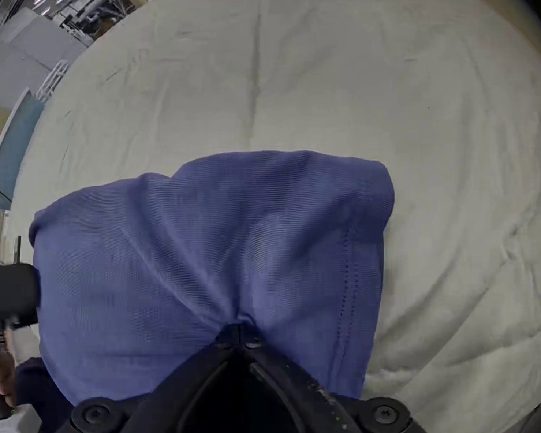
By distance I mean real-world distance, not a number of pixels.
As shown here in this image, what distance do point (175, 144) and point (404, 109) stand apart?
156 mm

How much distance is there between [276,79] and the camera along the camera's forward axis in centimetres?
12.8

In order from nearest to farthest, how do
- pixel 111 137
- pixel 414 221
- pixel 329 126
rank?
pixel 414 221 < pixel 329 126 < pixel 111 137

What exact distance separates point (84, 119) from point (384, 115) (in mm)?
376

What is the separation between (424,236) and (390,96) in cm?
8.8

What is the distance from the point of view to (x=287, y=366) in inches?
3.67

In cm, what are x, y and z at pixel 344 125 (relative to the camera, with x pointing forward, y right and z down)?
(10.9, 4.3, -5.2)

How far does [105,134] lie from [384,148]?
259 mm

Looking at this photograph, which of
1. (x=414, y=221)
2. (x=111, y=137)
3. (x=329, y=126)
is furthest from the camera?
(x=111, y=137)

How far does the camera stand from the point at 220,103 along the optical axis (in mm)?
134

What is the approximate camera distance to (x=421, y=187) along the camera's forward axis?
0.09 m

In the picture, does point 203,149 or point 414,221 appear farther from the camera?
point 203,149

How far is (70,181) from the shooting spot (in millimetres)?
179

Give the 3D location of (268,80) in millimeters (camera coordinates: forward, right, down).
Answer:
(129, 2, -97)

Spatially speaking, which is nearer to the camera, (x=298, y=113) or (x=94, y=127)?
(x=298, y=113)

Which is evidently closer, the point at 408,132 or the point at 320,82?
the point at 408,132

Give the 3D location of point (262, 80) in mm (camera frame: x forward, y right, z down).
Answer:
(131, -3, -98)

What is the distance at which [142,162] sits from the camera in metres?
0.14

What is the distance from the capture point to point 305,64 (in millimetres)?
126

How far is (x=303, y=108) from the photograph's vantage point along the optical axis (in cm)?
11.7

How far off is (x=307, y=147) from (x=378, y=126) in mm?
45

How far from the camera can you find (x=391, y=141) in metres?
0.10

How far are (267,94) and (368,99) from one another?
0.07 metres
